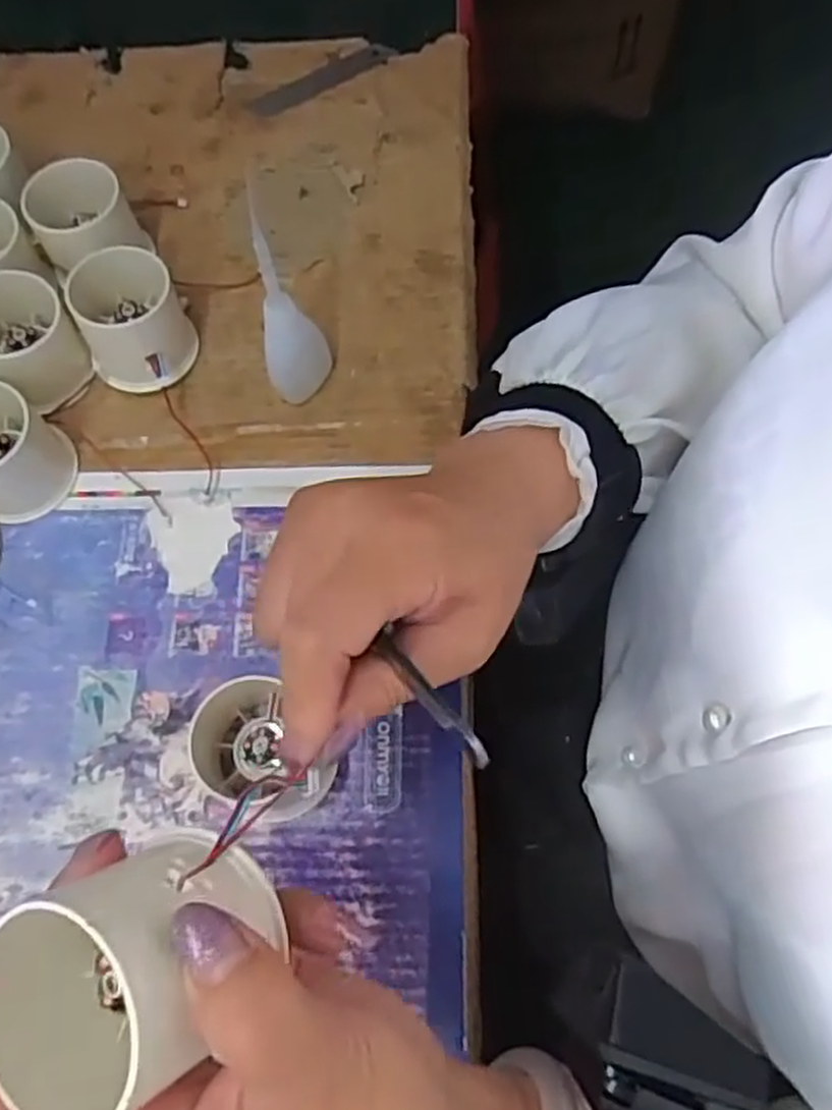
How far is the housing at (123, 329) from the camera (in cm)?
41.9
